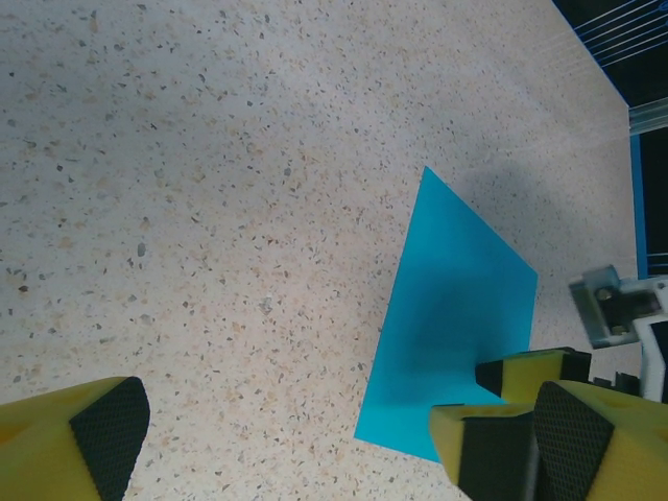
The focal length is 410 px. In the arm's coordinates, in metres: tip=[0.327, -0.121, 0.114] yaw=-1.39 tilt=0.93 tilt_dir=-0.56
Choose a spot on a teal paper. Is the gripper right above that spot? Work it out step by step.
Teal paper: at (460, 310)
Spot straight below the gripper: (175, 360)
Offset right in the image ≈ 0.213 m
Offset up in the image ≈ 0.023 m
Image right, in the arm's axes = (cos(yaw), sin(yaw)) = (cos(-1.39), sin(-1.39)) = (0.180, -0.984)
Image up, in the arm's axes = (-sin(yaw), cos(yaw)) = (0.984, 0.180)
Move = offset right × image right + offset up × image up = 0.213 × (0.180, -0.984) + 0.023 × (0.984, 0.180) = (0.061, -0.205) m
New position = tip + move = (0.327, -0.121) + (0.061, -0.205) = (0.388, -0.326) m
Distance to move = √(0.061² + (-0.205)²) = 0.214 m
Lined up (within 0.02 m)? 0.214 ≥ 0.02, so no
